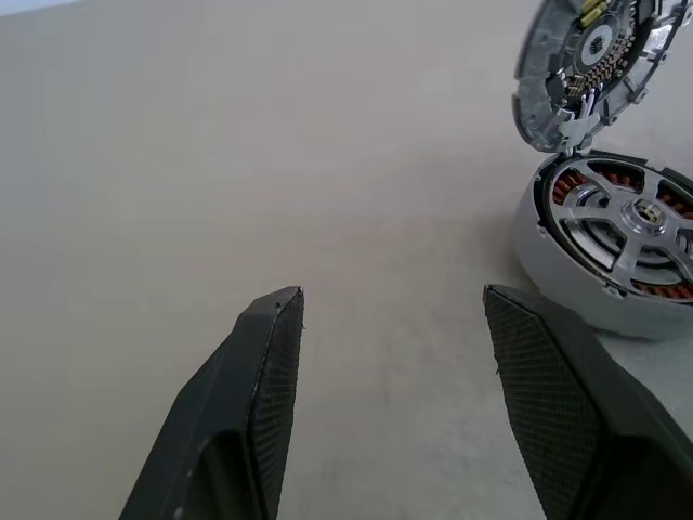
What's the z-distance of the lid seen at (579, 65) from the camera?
17 cm
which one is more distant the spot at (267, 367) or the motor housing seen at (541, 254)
the motor housing seen at (541, 254)
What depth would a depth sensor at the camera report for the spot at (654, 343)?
20 cm
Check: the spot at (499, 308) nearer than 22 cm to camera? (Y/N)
Y
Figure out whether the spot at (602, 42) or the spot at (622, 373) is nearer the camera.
the spot at (622, 373)
